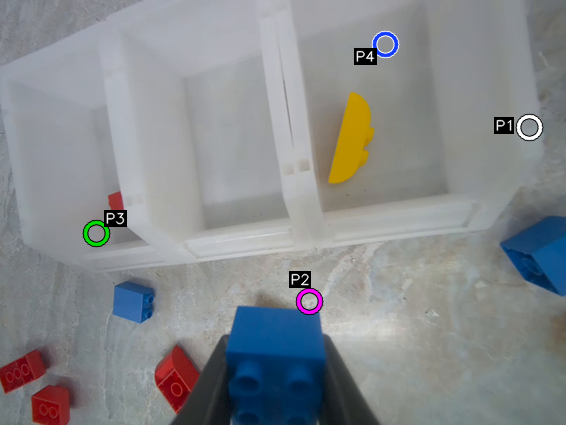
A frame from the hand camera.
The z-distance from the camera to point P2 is 0.228 m.
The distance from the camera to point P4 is 0.198 m.
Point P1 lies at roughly 0.117 m from the camera.
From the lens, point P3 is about 0.252 m away.
